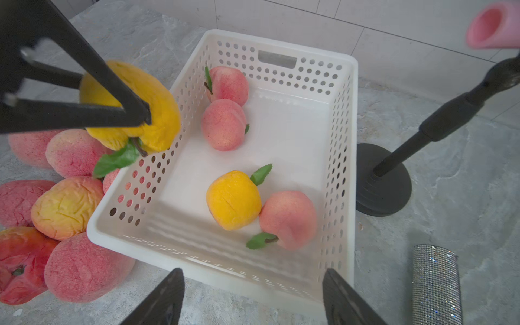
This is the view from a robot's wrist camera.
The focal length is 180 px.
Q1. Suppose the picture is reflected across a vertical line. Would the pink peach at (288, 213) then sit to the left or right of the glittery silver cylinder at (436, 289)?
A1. right

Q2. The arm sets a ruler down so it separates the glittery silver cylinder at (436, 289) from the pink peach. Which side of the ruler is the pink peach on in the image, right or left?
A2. left

